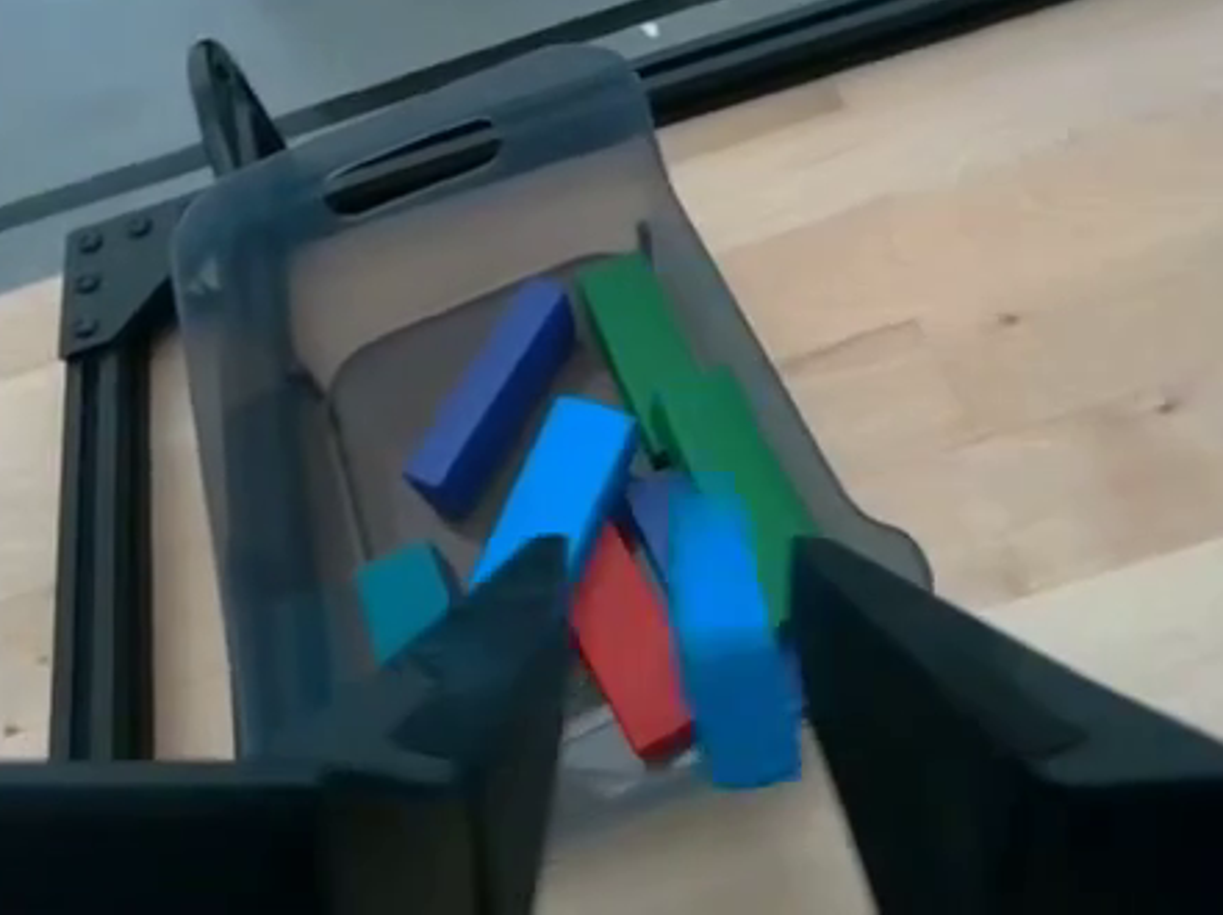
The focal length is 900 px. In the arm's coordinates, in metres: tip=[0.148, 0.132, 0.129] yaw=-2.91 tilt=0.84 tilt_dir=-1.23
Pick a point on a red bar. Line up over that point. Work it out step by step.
Red bar: at (625, 644)
Spot straight below the gripper: (696, 754)
Offset right in the image ≈ -0.016 m
Offset up in the image ≈ 0.023 m
Image right, in the arm's axes = (cos(yaw), sin(yaw)) = (cos(-2.91), sin(-2.91)) = (-0.973, -0.230)
Image up, in the arm's axes = (-sin(yaw), cos(yaw)) = (0.230, -0.973)
Move = offset right × image right + offset up × image up = -0.016 × (-0.973, -0.230) + 0.023 × (0.230, -0.973) = (0.021, -0.019) m
New position = tip + move = (0.148, 0.132) + (0.021, -0.019) = (0.169, 0.113) m
Length of the move = √(0.021² + (-0.019)²) = 0.028 m
Already lined up (within 0.02 m)? 0.028 ≥ 0.02, so no
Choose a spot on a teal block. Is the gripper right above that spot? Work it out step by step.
Teal block: at (397, 597)
Spot straight below the gripper: (696, 754)
Offset right in the image ≈ -0.083 m
Offset up in the image ≈ 0.042 m
Image right, in the arm's axes = (cos(yaw), sin(yaw)) = (cos(-2.91), sin(-2.91)) = (-0.973, -0.230)
Image up, in the arm's axes = (-sin(yaw), cos(yaw)) = (0.230, -0.973)
Move = offset right × image right + offset up × image up = -0.083 × (-0.973, -0.230) + 0.042 × (0.230, -0.973) = (0.090, -0.022) m
New position = tip + move = (0.148, 0.132) + (0.090, -0.022) = (0.238, 0.110) m
Length of the move = √(0.090² + (-0.022)²) = 0.093 m
Lined up (within 0.02 m)? 0.093 ≥ 0.02, so no
